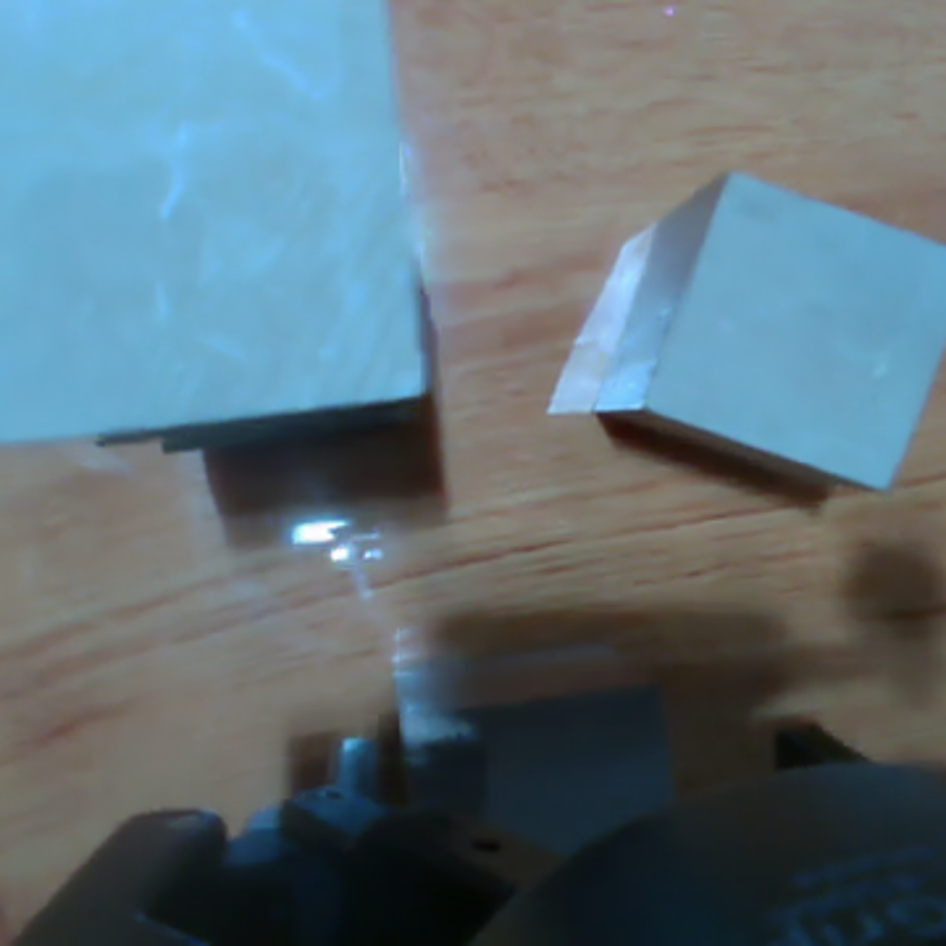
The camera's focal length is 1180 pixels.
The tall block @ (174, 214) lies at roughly 15.2 cm from the camera.
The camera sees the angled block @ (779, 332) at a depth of 26.9 cm.
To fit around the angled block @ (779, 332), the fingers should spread 5.9 cm.
